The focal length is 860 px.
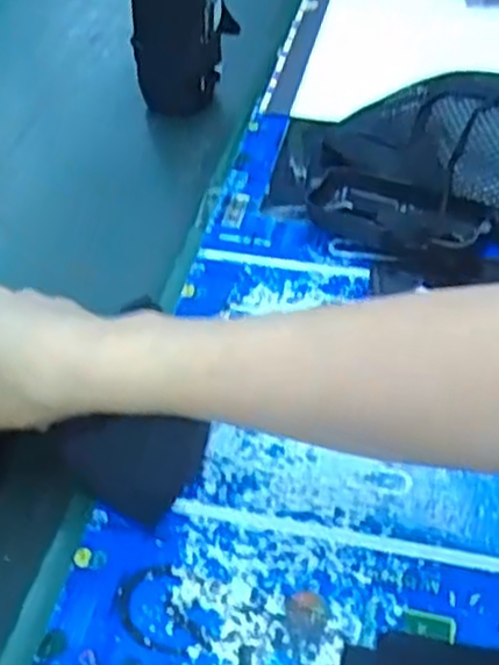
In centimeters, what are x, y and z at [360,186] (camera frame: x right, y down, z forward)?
(7.0, -9.3, 54.4)

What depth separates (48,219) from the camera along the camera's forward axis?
1.931 feet

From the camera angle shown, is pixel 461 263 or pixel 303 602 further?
pixel 461 263

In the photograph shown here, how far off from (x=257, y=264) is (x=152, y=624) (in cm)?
23.0

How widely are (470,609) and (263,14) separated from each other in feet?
2.096

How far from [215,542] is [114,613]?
55mm

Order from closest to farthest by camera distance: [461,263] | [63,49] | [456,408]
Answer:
[456,408] < [461,263] < [63,49]

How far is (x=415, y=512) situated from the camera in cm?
41.2

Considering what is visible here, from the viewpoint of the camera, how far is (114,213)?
23.61 inches

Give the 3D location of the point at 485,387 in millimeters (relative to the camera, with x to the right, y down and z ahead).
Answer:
(84, 19, 312)

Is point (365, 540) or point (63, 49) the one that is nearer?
point (365, 540)

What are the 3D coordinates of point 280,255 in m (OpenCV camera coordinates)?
(0.020, -0.049, 0.534)

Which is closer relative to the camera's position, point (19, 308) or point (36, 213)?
point (19, 308)

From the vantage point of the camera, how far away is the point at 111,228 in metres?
0.592

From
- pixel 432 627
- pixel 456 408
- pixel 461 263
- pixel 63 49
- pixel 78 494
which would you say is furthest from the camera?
pixel 63 49

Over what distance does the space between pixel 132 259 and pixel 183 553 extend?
24.0 centimetres

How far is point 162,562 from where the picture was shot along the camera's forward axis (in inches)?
15.70

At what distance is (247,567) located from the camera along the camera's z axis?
39.6 centimetres

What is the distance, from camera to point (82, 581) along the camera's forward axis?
39.5 cm

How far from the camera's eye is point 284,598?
0.385 metres

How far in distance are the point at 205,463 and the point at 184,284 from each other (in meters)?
0.136

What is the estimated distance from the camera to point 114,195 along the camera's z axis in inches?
23.97

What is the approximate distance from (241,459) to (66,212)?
0.830 feet
